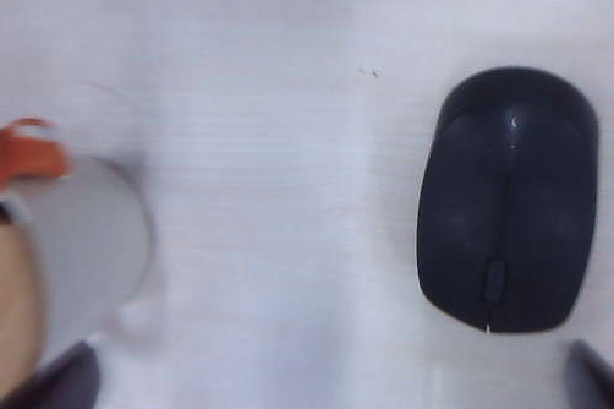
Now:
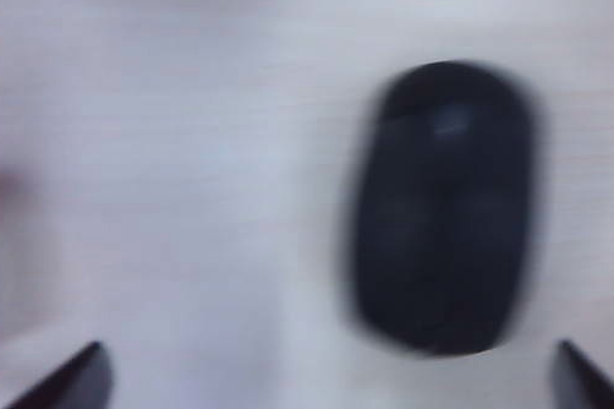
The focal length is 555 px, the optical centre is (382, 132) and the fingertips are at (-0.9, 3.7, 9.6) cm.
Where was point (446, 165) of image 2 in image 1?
[509, 158]
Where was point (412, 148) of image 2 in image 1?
[478, 142]
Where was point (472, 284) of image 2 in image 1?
[535, 267]
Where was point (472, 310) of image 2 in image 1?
[535, 291]
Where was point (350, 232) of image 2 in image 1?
[421, 216]
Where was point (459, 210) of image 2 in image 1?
[521, 200]
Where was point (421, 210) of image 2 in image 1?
[486, 199]
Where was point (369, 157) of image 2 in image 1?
[439, 152]
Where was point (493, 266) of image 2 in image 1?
[553, 251]
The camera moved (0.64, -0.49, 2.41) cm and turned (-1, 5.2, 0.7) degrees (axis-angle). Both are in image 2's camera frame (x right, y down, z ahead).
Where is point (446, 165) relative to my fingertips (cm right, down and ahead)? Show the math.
Same point in image 1: (509, 158)
Lens distortion: small
Without the rotation = (509, 158) rotated by (1, -5.2, -0.7) degrees = (457, 147)
Shift in y = 147 − 165 = -18 px
Pixels from centre = 147 − 132 = 15 px
Depth = (focal length × move down − pixels from centre × move ahead) ÷ shift = (555 × (-0.49) − 15 × 2.41) ÷ (-18) = (-271.95 − 36.15) ÷ (-18) = -308.1 ÷ (-18) = 17.1 cm
Right of the camera = (x − centre x) × depth ÷ focal length = (446 − 382) × 17.1 ÷ 555 = 2.0 cm
Down from the camera = (y − centre y) × depth ÷ focal length = (165 − 132) × 17.1 ÷ 555 = 1.0 cm
Offset = (right, down, depth) − fingertips = (2.0, 1.0, 17.1) − (-0.9, 3.7, 9.6) = (2.9, -2.7, 7.5) cm
Between the fingers? no
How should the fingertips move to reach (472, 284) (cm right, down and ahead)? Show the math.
Same point in image 1: (535, 267)
Lens distortion: small
Without the rotation = (535, 267) rotated by (1, -5.2, -0.7) degrees = (483, 253)
Shift in y = 253 − 284 = -31 px
Pixels from centre = 253 − 132 = 121 px
Depth = (focal length × move down − pixels from centre × move ahead) ÷ shift = (555 × (-0.49) − 121 × 2.41) ÷ (-31) = (-271.95 − 291.61) ÷ (-31) = -563.56 ÷ (-31) = 18.2 cm
Right of the camera = (x − centre x) × depth ÷ focal length = (472 − 382) × 18.2 ÷ 555 = 3.0 cm
Down from the camera = (y − centre y) × depth ÷ focal length = (284 − 132) × 18.2 ÷ 555 = 5.0 cm
Offset = (right, down, depth) − fingertips = (3.0, 5.0, 18.2) − (-0.9, 3.7, 9.6) = (3.9, 1.3, 8.6) cm
Between the fingers? no
